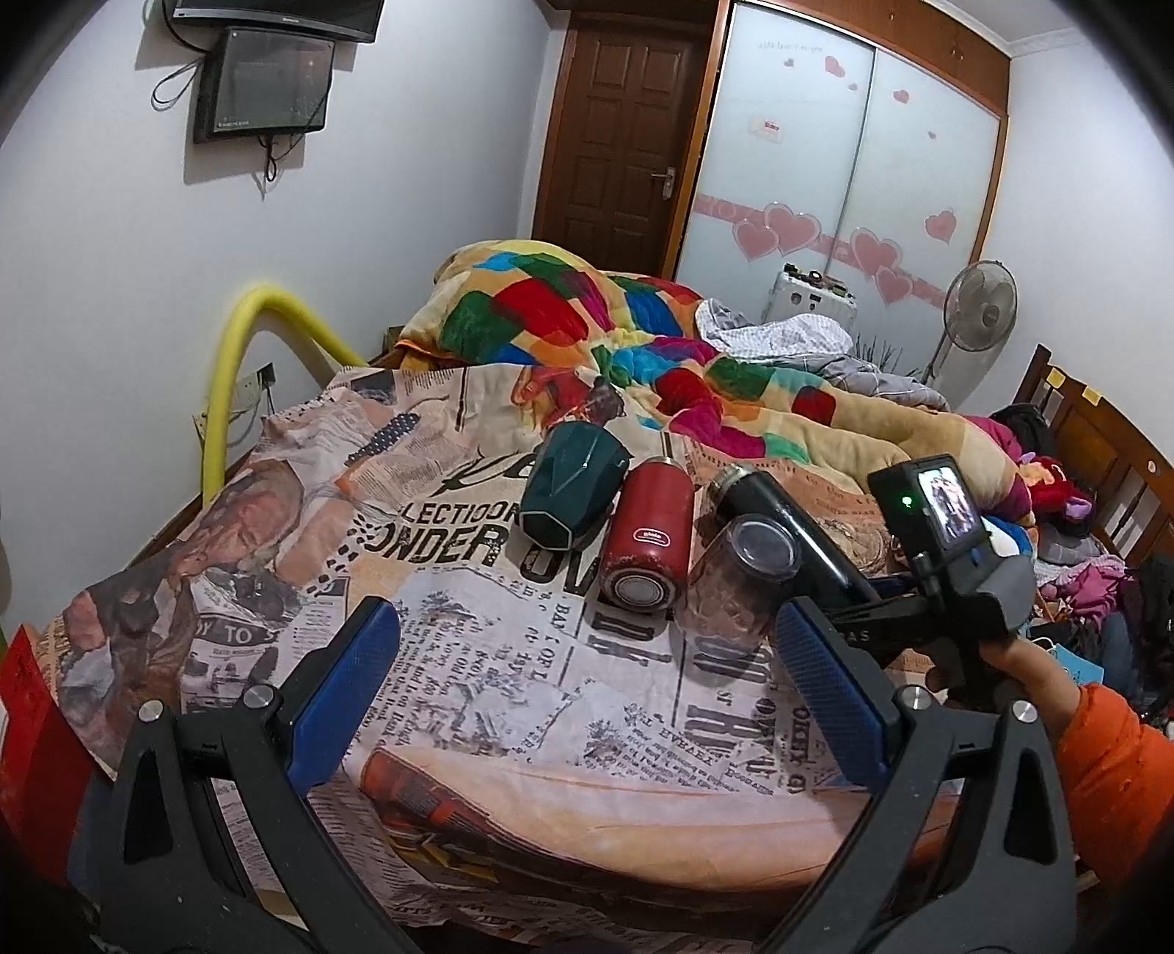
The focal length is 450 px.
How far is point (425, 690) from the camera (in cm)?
23.8
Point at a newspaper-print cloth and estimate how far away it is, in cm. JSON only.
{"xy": [560, 763], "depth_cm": 21.5}
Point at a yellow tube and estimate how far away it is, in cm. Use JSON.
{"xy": [291, 310], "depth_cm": 100.7}
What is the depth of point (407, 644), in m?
0.270
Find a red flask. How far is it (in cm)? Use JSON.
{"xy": [650, 538], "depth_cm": 28.6}
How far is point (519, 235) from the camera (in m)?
2.622
